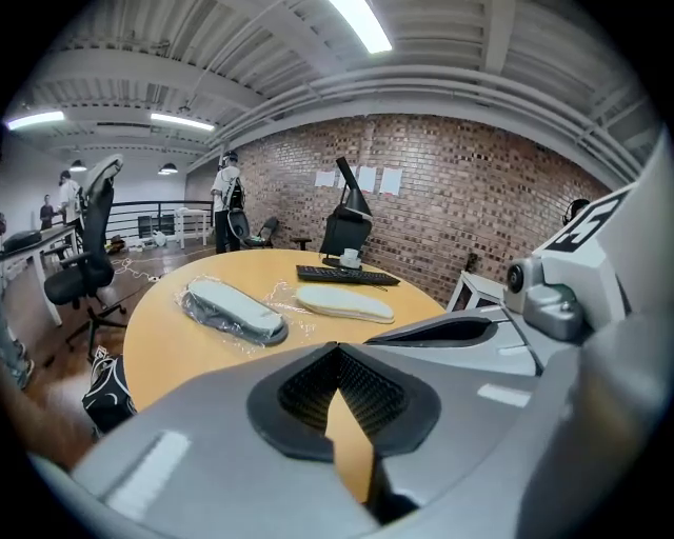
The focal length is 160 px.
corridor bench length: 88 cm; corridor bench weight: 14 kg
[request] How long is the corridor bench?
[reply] 88 cm
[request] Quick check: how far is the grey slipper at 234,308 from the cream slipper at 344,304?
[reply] Just about 25.8 centimeters.
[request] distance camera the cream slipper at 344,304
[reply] Looks like 40.4 centimeters.
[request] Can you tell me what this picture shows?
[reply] A fisheye view over a gripper shows a round table with two slipper-like items, a keyboard and a lamp, in a large room with a brick wall and people in the background.
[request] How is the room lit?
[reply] It is brightly lit by long white light fixtures on the ceiling.
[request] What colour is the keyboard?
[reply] Black
